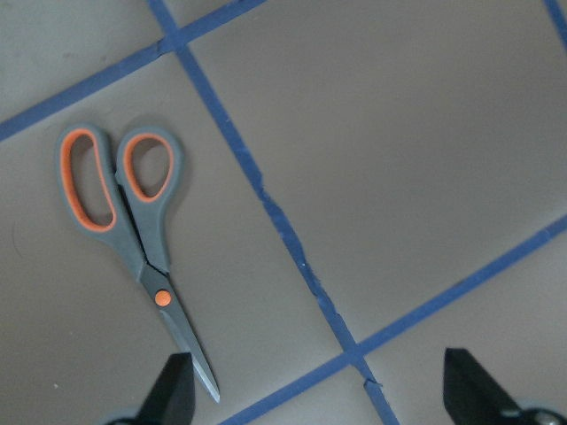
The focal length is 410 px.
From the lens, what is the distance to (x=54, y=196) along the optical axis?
10.25 inches

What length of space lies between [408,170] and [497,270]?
0.096 meters

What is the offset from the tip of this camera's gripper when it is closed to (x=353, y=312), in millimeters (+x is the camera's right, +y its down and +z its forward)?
(34, 11, 121)

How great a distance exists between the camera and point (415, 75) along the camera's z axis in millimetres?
276

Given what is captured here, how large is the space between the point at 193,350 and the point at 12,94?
0.647 feet

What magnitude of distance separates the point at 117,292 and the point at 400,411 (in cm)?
21.0

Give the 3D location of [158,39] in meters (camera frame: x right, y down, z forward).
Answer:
(-0.080, -0.110, 0.260)

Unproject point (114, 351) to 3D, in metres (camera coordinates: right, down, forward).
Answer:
(-0.111, 0.091, 0.269)

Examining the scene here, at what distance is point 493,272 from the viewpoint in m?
0.289

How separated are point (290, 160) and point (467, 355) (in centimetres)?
16.8

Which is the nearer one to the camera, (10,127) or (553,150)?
(10,127)

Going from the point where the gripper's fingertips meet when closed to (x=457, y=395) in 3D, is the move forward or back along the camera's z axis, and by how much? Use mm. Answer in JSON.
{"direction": "back", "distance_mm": 26}

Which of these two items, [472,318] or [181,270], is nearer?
[181,270]

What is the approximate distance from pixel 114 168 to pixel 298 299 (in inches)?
5.77

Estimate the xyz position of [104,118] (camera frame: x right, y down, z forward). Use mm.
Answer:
(-114, -60, 260)

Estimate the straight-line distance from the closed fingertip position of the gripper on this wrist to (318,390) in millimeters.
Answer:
139

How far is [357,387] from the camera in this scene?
28.5cm

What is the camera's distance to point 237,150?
0.268 metres

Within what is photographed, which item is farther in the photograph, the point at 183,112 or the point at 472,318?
the point at 472,318

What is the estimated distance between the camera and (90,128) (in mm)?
253

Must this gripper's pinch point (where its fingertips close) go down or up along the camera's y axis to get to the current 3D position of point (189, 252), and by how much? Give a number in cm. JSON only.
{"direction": "up", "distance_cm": 3.1}

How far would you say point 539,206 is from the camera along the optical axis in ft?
0.950

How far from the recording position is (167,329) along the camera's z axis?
0.888 feet

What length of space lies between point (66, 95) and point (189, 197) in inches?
3.87

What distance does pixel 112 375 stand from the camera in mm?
269
